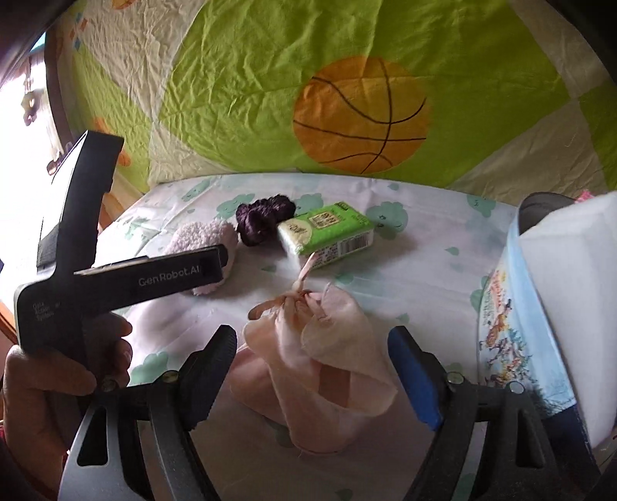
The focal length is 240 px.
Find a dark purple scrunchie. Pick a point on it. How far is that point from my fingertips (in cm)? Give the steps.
Where the fingertips would meet: pixel (313, 330), depth: about 12.9 cm
Dark purple scrunchie: pixel (258, 218), depth: about 19.6 cm
Forward = object depth - fingertip depth = 19.6 - 12.9 = 6.7 cm
Right of the fingertips: about -4.6 cm
Down from the fingertips: about -7.7 cm
Straight-line distance = sqrt(forward^2 + right^2 + down^2) = sqrt(6.7^2 + (-4.6)^2 + (-7.7)^2) = 11.2 cm
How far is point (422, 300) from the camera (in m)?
0.155
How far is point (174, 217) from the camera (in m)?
0.296
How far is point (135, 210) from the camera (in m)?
0.360
